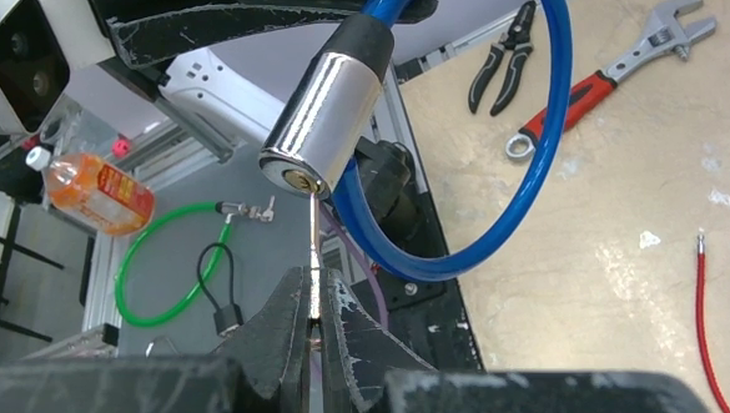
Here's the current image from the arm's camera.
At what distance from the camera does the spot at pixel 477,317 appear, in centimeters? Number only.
55.6
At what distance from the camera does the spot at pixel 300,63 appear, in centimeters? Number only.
78.5
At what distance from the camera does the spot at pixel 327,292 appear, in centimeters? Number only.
11.7
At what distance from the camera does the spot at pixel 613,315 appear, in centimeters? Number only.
49.9
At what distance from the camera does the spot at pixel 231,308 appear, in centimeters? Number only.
68.1
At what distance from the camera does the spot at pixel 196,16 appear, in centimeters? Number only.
20.0
